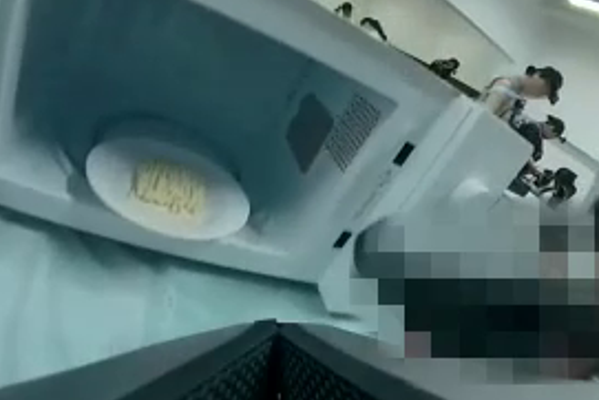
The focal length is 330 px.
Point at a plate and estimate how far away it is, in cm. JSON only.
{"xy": [151, 173], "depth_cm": 29.2}
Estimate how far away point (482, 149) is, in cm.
24.4
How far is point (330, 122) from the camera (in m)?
0.346
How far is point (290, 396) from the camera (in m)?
0.093
